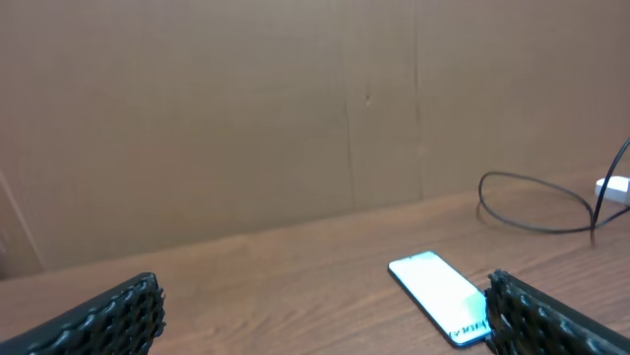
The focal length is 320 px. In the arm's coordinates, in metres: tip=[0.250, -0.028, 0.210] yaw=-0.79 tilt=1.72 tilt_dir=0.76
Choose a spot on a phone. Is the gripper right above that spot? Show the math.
Phone: pixel (449, 299)
Going straight down, the gripper lands: below the picture
Gap right in the picture ~ 0.136 m
Gap up in the picture ~ 0.235 m
Picture right, in the arm's axes = (cos(yaw), sin(yaw)) = (cos(-0.79), sin(-0.79)) = (0.704, -0.710)
Picture up, in the arm's axes = (-sin(yaw), cos(yaw)) = (0.710, 0.704)
Move = gap right * picture right + gap up * picture up = 0.136 * (0.704, -0.710) + 0.235 * (0.710, 0.704) = (0.263, 0.069) m
Goal = tip + move = (0.250, -0.028) + (0.263, 0.069) = (0.513, 0.041) m
Length of the move = sqrt(0.263**2 + 0.069**2) = 0.272 m
Lined up (within 0.02 m)? 0.272 >= 0.02, so no
